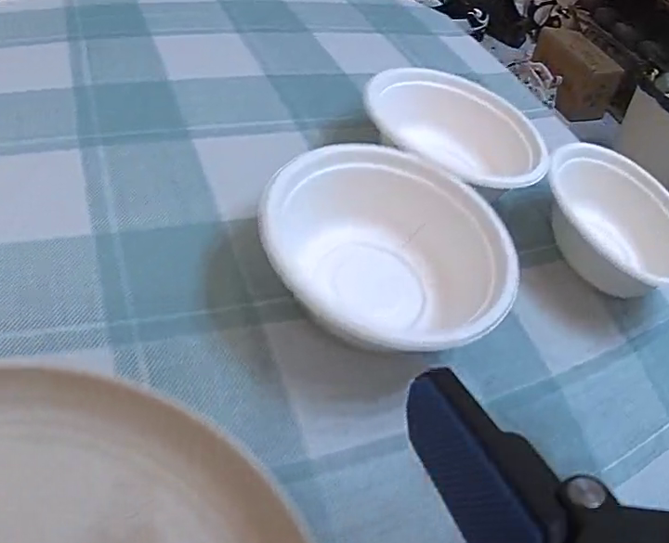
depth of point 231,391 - 11.6 inches.
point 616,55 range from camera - 71.2 inches.
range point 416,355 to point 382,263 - 2.6 inches.
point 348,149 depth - 14.5 inches.
